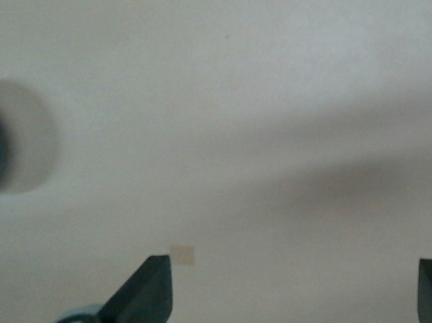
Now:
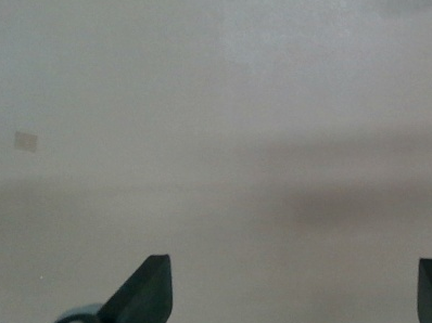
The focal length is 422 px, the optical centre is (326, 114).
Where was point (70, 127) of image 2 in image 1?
[230, 231]
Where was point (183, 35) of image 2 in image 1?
[348, 106]
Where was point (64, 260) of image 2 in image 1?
out of view
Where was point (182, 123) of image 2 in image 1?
[360, 206]
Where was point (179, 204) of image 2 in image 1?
[367, 298]
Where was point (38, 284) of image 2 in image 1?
out of view
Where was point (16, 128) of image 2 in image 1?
[170, 241]
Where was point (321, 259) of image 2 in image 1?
out of view
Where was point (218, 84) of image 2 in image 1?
[396, 155]
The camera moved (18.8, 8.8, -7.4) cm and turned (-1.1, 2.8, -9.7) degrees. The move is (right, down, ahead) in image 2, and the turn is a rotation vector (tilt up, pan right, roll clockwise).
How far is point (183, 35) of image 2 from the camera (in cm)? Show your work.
Match in image 1: (348, 106)
Lens distortion: small
Without the rotation = (348, 106) rotated by (1.1, -2.8, 9.7) degrees = (329, 100)
Disparity in x = 329 − 183 = 146 px
Pixels from centre = 329 − 326 = 3 px
Depth = (focal length × move right − pixels from centre × move ahead) ÷ disparity = (422 × 18.8 − 3 × (-7.4)) ÷ 146 = (7933.6 − (-22.2)) ÷ 146 = 7955.8 ÷ 146 = 54.5 cm
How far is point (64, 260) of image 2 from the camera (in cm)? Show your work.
Match in image 1: out of view, so can't triangulate
Estimated depth ≈ 58.2 cm
